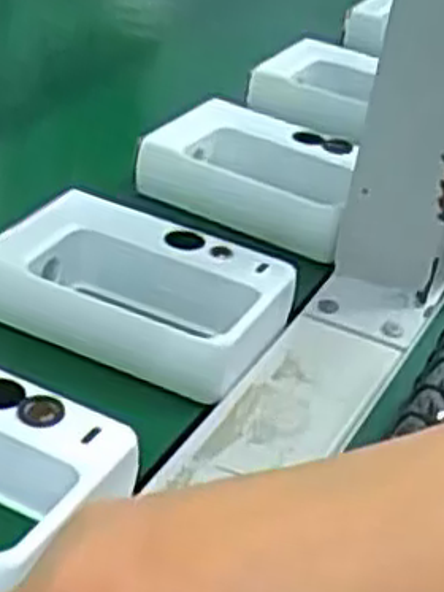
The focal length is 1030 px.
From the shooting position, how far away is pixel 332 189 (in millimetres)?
453

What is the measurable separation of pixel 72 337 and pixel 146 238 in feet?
0.163

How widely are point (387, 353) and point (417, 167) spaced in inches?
25.78

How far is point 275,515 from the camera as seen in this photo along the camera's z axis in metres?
0.148

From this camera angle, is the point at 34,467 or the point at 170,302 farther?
the point at 170,302

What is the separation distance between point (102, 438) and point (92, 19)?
70.2 centimetres

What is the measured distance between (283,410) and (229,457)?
3.2cm

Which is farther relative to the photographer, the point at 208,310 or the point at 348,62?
the point at 348,62

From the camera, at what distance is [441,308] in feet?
1.273

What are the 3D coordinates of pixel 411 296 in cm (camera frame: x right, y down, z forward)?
(6.9, 0.1, 38.8)

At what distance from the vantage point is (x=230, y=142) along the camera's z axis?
1.508ft

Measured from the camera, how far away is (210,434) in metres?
0.314

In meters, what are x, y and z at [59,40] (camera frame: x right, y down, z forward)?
(-0.145, -0.223, 0.930)

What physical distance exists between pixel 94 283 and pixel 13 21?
60.5 cm

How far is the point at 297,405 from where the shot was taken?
33.2cm

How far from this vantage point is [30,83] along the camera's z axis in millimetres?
955

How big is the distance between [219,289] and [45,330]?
0.062 metres

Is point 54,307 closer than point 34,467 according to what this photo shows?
No

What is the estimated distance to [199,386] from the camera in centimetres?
32.9

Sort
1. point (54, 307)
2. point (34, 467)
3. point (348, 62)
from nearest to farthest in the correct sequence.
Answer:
point (34, 467) → point (54, 307) → point (348, 62)

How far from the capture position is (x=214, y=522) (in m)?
0.145

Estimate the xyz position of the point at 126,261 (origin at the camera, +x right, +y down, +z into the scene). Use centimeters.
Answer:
(-3.4, -1.2, 36.7)

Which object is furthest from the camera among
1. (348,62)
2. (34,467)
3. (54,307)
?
(348,62)
